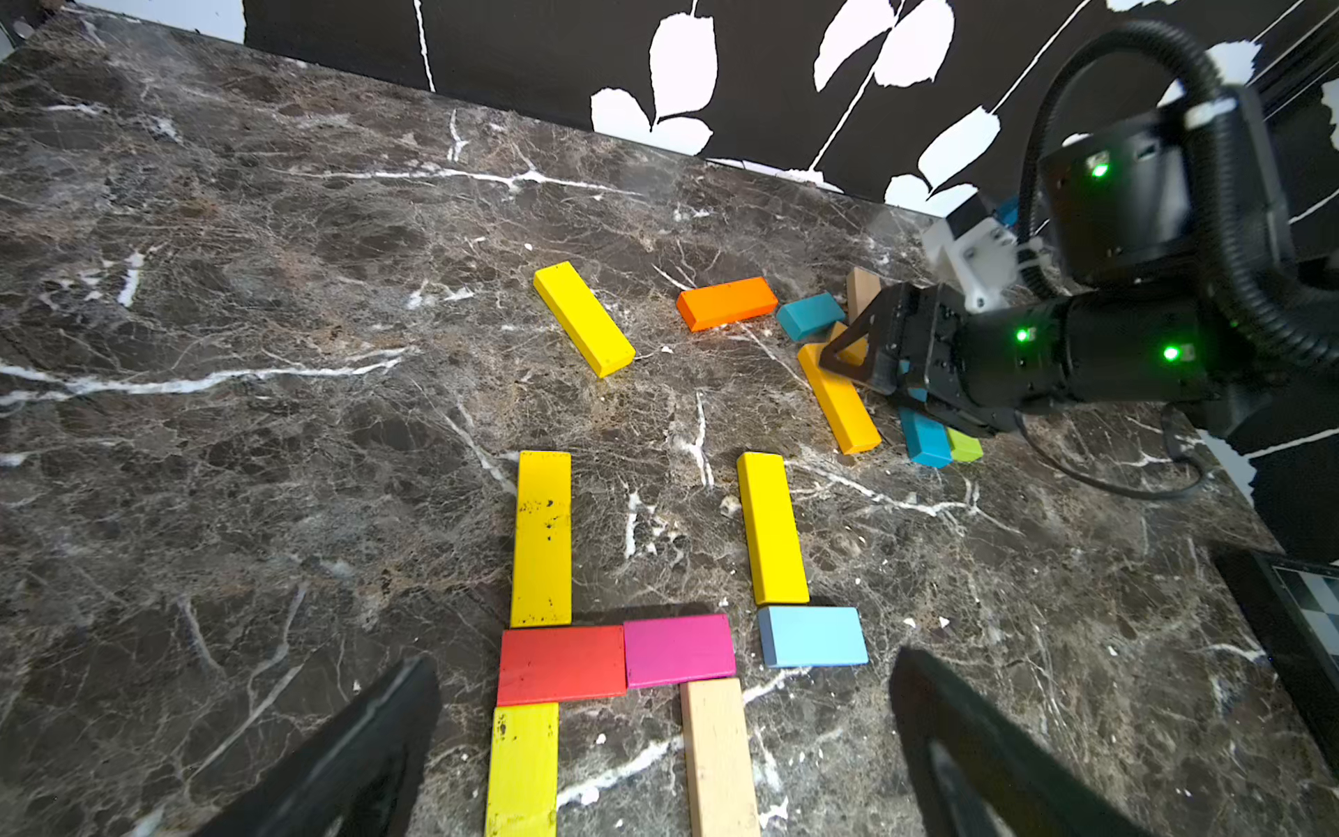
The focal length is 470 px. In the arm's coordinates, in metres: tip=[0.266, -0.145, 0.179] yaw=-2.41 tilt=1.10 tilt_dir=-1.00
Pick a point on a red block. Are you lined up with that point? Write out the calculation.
Red block: pixel (560, 664)
Spot straight below the gripper: (557, 716)
Offset right in the picture ≈ -0.001 m
Offset up in the picture ≈ 0.020 m
Picture right, in the arm's axes = (cos(yaw), sin(yaw)) = (cos(-2.41), sin(-2.41)) = (-0.744, -0.668)
Picture up, in the arm's axes = (-sin(yaw), cos(yaw)) = (0.668, -0.744)
Move = offset right × picture right + offset up × picture up = -0.001 × (-0.744, -0.668) + 0.020 × (0.668, -0.744) = (0.014, -0.014) m
New position = tip + move = (0.266, -0.145) + (0.014, -0.014) = (0.280, -0.159) m
Distance to move = √(0.014² + (-0.014)²) = 0.01980 m
Lined up (within 0.02 m)? 0.01980 < 0.02, so yes
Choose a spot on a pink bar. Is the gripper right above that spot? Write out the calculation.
Pink bar: pixel (681, 649)
Spot straight below the gripper: (557, 716)
Offset right in the picture ≈ 0.060 m
Offset up in the picture ≈ 0.028 m
Picture right, in the arm's axes = (cos(yaw), sin(yaw)) = (cos(-2.41), sin(-2.41)) = (-0.744, -0.668)
Picture up, in the arm's axes = (-sin(yaw), cos(yaw)) = (0.668, -0.744)
Move = offset right × picture right + offset up × picture up = 0.060 × (-0.744, -0.668) + 0.028 × (0.668, -0.744) = (-0.026, -0.061) m
New position = tip + move = (0.266, -0.145) + (-0.026, -0.061) = (0.240, -0.206) m
Distance to move = √((-0.026)² + (-0.061)²) = 0.066 m
Lined up (within 0.02 m)? 0.066 ≥ 0.02, so no
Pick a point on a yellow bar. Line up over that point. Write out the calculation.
Yellow bar: pixel (607, 350)
Spot straight below the gripper: (557, 716)
Offset right in the picture ≈ 0.010 m
Offset up in the picture ≈ 0.204 m
Picture right, in the arm's axes = (cos(yaw), sin(yaw)) = (cos(-2.41), sin(-2.41)) = (-0.744, -0.668)
Picture up, in the arm's axes = (-sin(yaw), cos(yaw)) = (0.668, -0.744)
Move = offset right × picture right + offset up × picture up = 0.010 × (-0.744, -0.668) + 0.204 × (0.668, -0.744) = (0.129, -0.158) m
New position = tip + move = (0.266, -0.145) + (0.129, -0.158) = (0.395, -0.303) m
Distance to move = √(0.129² + (-0.158)²) = 0.204 m
Lined up to begin with (within 0.02 m)? 0.204 ≥ 0.02, so no
